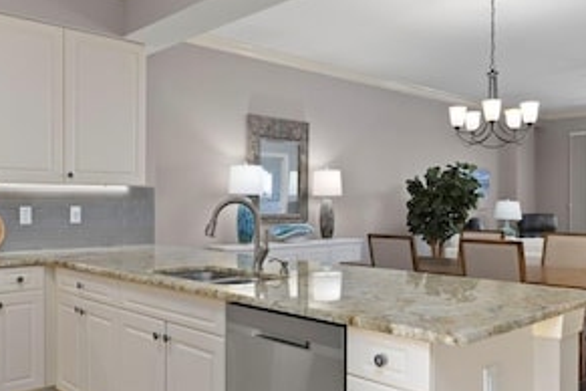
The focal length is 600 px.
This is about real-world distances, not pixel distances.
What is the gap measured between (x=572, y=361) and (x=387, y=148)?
5397 mm

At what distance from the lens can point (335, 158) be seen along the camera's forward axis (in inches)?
261

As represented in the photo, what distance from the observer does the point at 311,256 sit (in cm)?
563

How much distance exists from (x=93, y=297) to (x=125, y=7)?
2006 mm

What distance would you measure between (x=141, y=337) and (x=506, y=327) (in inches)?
66.9

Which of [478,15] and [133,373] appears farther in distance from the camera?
[478,15]

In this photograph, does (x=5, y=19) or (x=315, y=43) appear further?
(x=315, y=43)

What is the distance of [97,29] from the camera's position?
3947 millimetres

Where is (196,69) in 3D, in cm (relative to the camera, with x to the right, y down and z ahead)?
(-84, -110, 525)

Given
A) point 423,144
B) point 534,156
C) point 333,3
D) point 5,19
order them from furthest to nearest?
1. point 534,156
2. point 423,144
3. point 333,3
4. point 5,19

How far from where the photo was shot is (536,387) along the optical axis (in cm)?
200

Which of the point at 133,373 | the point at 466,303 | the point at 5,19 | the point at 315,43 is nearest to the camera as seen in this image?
the point at 466,303

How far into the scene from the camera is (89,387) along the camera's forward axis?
316 cm

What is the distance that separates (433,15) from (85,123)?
2.81 m

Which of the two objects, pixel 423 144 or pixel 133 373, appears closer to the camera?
pixel 133 373

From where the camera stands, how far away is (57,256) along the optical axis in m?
3.61

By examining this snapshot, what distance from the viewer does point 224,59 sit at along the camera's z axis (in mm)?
5501

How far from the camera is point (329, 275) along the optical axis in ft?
8.86

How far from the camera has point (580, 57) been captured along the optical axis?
6.09m

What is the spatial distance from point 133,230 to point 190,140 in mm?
1146

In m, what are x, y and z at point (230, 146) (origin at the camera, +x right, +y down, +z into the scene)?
(-0.57, -0.45, 5.51)

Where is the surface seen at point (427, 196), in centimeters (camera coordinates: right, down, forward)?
(121, 1, 537)

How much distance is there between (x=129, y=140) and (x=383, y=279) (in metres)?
2.25
